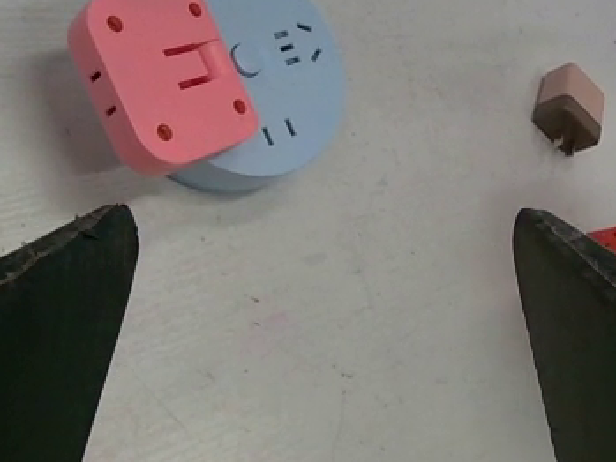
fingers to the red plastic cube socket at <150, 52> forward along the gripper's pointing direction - 9.3 cm.
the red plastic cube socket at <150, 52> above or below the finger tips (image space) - Above.
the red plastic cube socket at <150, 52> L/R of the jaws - Left.
